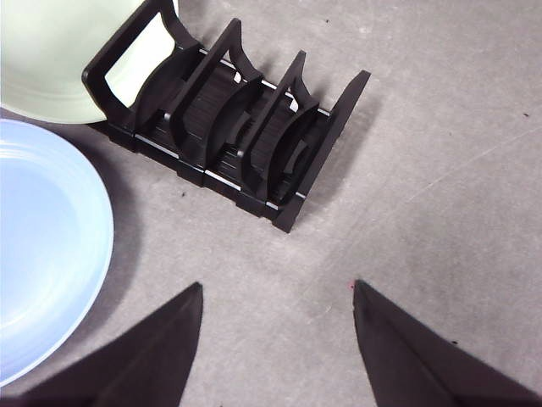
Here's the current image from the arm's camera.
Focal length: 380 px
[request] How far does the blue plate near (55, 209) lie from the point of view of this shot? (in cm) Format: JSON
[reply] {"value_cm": 29.7}
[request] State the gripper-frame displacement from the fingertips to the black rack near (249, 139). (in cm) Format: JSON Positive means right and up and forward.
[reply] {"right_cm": -2.0, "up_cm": 1.8, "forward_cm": 15.3}
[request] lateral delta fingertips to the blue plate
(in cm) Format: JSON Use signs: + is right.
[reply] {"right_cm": -17.2}
